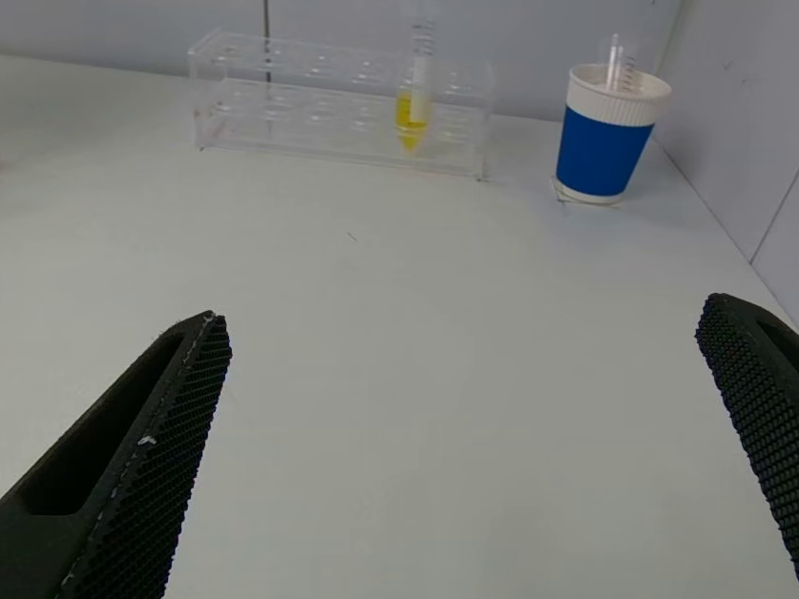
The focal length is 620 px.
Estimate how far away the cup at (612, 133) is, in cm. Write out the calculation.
Actual size ≈ 8.8 cm
Opposite edges: (602, 203), (619, 90)
Size in pixels = √((619 - 602)² + (203 - 90)²) = 114 px
Distance = focal length × actual size / size in pixels = 620 × 8.8 / 114 = 47.9 cm
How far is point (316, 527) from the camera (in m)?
0.24
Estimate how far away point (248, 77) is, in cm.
64.9
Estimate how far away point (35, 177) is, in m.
0.43
